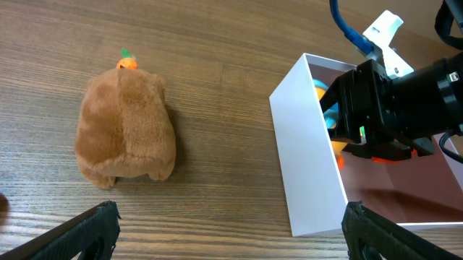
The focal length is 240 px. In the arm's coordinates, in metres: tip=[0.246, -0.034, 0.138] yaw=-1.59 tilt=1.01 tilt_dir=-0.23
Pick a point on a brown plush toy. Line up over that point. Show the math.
Brown plush toy: pixel (126, 136)
Spot straight below the gripper: (180, 241)
Error right in the image ≈ -0.056 m
Error up in the image ≈ 0.064 m
Image right, in the arm's axes = (cos(yaw), sin(yaw)) = (cos(-1.59), sin(-1.59)) = (-0.019, -1.000)
Image up, in the arm's axes = (-sin(yaw), cos(yaw)) = (1.000, -0.019)
Move = error right × image right + error up × image up = -0.056 × (-0.019, -1.000) + 0.064 × (1.000, -0.019) = (0.065, 0.055) m
New position = tip + move = (0.246, -0.034) + (0.065, 0.055) = (0.311, 0.021) m
Length of the move = √(0.065² + 0.055²) = 0.085 m
Lined up before moving (within 0.02 m)? 0.085 ≥ 0.02, so no
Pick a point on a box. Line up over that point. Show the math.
Box: pixel (409, 190)
Spot straight below the gripper: (180, 241)
Error right in the image ≈ 0.286 m
Error up in the image ≈ 0.066 m
Image right, in the arm's axes = (cos(yaw), sin(yaw)) = (cos(-1.59), sin(-1.59)) = (-0.019, -1.000)
Image up, in the arm's axes = (-sin(yaw), cos(yaw)) = (1.000, -0.019)
Move = error right × image right + error up × image up = 0.286 × (-0.019, -1.000) + 0.066 × (1.000, -0.019) = (0.061, -0.287) m
New position = tip + move = (0.246, -0.034) + (0.061, -0.287) = (0.307, -0.321) m
Length of the move = √(0.061² + (-0.287)²) = 0.293 m
Lined up before moving (within 0.02 m)? 0.293 ≥ 0.02, so no
